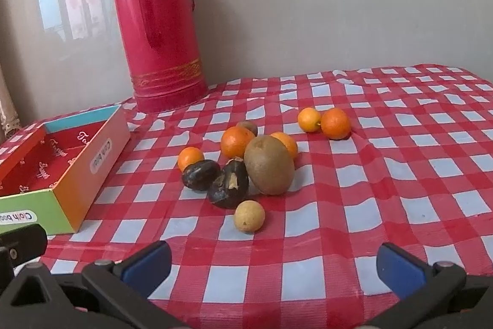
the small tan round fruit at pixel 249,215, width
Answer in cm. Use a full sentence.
Width-wise, the small tan round fruit at pixel 249,215 comes in at 2.7 cm.

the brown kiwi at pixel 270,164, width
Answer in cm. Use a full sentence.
Width-wise, the brown kiwi at pixel 270,164 comes in at 4.1 cm.

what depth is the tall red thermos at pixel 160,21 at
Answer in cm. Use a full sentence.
The tall red thermos at pixel 160,21 is at a depth of 46.7 cm.

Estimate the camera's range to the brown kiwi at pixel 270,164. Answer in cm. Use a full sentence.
The brown kiwi at pixel 270,164 appears at a camera distance of 27.4 cm.

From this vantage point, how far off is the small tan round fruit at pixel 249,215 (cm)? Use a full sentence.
From the viewpoint of this photo, the small tan round fruit at pixel 249,215 is 25.1 cm away.

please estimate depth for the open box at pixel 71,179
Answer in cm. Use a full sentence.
From where the picture was taken, the open box at pixel 71,179 is about 28.1 cm away.

